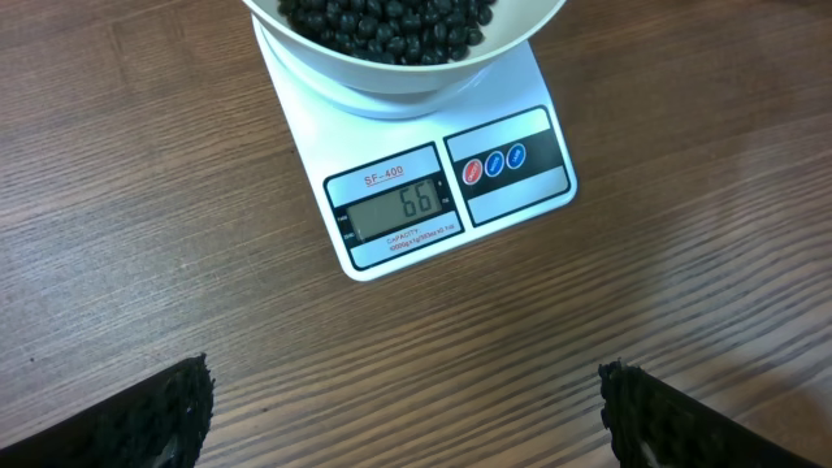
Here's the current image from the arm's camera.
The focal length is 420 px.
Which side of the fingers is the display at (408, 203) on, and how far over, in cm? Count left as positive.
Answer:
+0.4
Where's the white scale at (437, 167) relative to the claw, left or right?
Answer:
right
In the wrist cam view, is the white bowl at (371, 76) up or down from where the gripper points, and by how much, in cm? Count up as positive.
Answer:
+5.5
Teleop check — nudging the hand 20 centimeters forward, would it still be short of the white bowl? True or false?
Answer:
false
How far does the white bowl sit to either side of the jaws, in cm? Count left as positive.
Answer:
+1.8
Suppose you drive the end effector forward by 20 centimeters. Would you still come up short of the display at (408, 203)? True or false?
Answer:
false
